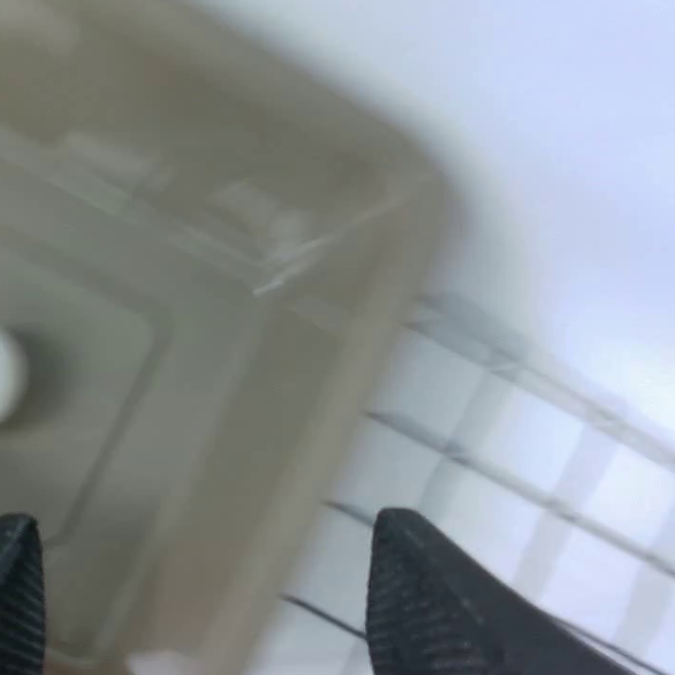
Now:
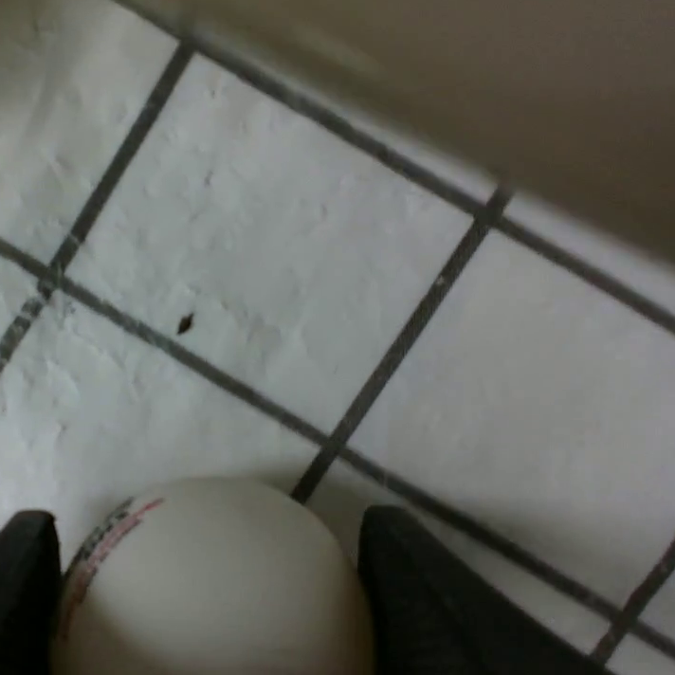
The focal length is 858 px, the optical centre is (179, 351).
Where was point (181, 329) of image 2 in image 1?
out of view
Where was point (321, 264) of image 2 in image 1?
out of view
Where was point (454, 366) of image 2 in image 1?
out of view
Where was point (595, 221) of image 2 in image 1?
out of view
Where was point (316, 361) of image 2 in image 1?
out of view
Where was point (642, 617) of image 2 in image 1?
out of view
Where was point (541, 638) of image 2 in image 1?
on the gripper
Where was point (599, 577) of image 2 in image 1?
out of view
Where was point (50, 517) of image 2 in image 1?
on the gripper
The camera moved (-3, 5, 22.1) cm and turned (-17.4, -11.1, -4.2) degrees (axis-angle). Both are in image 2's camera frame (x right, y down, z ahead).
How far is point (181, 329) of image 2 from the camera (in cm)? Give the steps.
In image 1: out of view, so can't triangulate
Depth by eye ≈ 12.4 cm
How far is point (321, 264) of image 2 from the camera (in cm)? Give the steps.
In image 1: out of view, so can't triangulate
Depth by eye ≈ 12.1 cm
